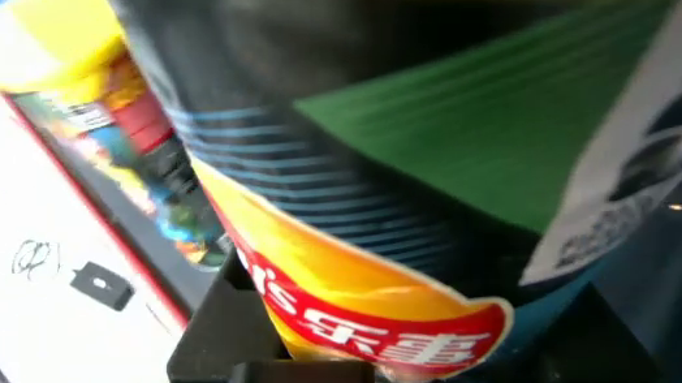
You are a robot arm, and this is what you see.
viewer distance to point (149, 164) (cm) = 21
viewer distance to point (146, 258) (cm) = 37
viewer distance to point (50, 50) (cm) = 16
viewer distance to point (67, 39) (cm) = 16
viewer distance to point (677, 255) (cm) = 26
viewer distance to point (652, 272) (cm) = 28
